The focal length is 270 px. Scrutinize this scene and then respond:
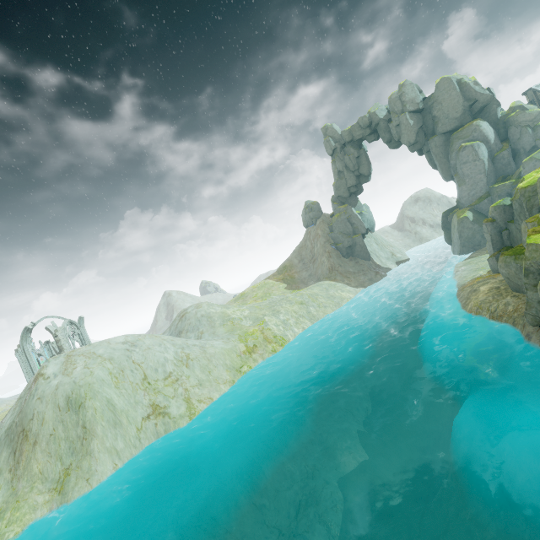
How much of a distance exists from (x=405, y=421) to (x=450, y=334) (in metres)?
8.48

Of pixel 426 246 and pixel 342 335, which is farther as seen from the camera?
pixel 426 246

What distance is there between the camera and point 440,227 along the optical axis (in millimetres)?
68750

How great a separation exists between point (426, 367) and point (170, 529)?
69.1 feet

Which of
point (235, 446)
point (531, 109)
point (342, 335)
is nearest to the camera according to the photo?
point (235, 446)

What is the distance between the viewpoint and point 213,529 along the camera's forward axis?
15.6m

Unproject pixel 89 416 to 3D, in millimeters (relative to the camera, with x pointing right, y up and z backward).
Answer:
(-13113, -10607, -19562)

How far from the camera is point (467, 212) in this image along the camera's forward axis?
124 ft

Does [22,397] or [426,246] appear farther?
[426,246]

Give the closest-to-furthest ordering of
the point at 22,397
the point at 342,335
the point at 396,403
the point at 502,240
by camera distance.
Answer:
the point at 22,397 < the point at 502,240 < the point at 396,403 < the point at 342,335

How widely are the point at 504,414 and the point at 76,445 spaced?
2582cm

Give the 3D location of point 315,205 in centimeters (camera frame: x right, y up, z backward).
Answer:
(979, 1375, -5750)

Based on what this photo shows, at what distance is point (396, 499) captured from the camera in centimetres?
1672

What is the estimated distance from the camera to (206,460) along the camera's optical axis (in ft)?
62.6

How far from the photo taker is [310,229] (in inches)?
2283

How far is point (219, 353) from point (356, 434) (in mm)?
14325

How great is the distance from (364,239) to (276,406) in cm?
3981

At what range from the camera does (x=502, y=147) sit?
38.3 metres

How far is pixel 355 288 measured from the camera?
43438 millimetres

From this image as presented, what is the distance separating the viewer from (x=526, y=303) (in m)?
13.4

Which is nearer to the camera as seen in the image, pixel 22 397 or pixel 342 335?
pixel 22 397

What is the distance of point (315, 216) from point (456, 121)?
27.2m

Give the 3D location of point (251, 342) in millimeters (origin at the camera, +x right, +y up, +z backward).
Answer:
(-2146, -8153, -30516)
